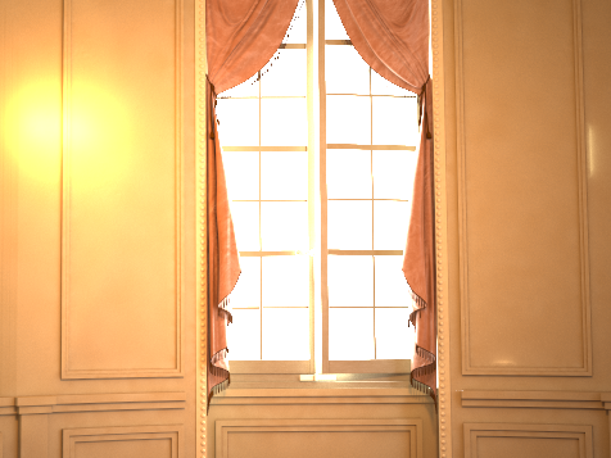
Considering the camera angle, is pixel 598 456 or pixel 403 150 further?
pixel 403 150

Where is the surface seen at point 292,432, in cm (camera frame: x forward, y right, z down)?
(664, -8, 119)

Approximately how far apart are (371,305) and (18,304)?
2040 millimetres

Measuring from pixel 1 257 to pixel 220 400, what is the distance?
61.2 inches

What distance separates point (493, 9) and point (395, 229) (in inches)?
54.1

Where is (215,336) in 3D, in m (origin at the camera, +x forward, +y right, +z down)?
(6.31, -0.51, 0.60)

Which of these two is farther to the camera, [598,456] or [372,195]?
[372,195]

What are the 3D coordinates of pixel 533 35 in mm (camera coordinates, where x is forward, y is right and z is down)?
(6525, 1278, -1092)

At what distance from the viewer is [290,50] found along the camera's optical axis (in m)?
6.83

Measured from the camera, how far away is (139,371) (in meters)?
6.21

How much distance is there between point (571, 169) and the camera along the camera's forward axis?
6.40 metres

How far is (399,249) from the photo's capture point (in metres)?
6.75

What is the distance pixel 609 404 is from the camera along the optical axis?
6179 mm

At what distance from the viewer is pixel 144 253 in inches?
248

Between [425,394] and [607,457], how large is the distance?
41.7 inches

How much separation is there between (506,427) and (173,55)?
9.15 ft

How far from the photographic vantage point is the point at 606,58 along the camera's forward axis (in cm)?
638

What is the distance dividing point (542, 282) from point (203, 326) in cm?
190

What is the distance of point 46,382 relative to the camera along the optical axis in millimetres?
5988

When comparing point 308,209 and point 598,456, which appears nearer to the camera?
point 598,456

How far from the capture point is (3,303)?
589 cm
